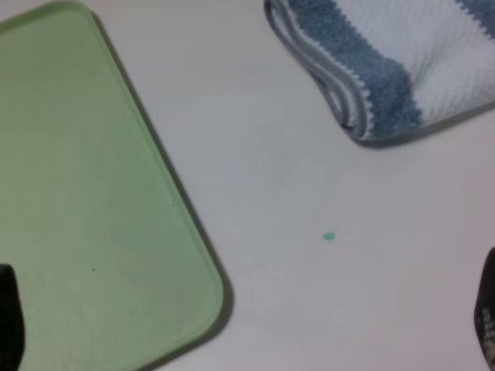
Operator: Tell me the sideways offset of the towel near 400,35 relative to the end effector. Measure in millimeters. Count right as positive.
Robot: 142
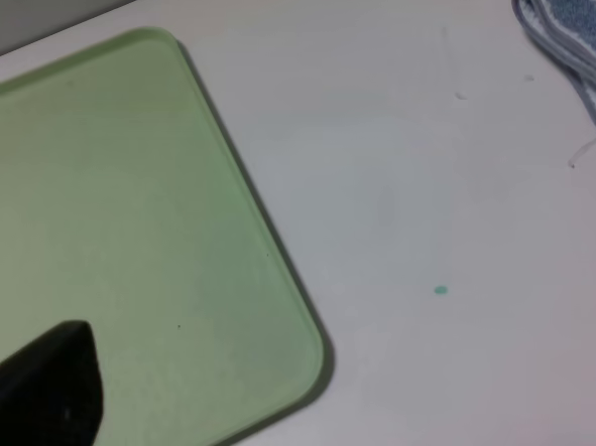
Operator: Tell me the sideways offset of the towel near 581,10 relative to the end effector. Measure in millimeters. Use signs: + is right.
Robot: 197
